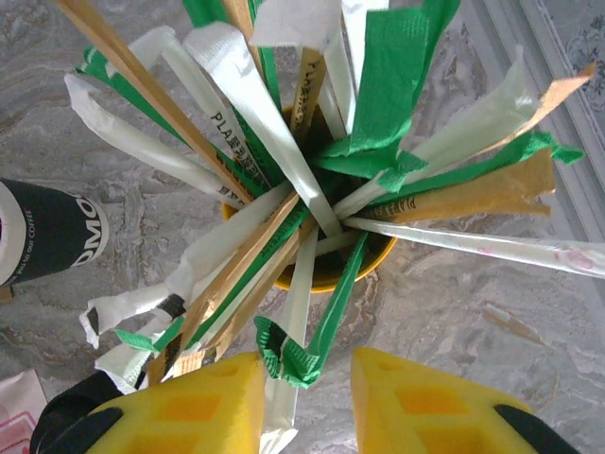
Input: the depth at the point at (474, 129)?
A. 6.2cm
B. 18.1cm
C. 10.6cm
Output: C
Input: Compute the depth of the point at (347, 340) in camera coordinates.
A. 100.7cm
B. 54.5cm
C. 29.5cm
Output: C
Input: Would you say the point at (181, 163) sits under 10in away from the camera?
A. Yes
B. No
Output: A
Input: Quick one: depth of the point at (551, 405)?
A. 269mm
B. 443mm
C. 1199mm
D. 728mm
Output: A
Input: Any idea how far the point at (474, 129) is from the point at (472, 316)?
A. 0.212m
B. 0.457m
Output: A
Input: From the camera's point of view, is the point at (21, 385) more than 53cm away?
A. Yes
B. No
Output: B
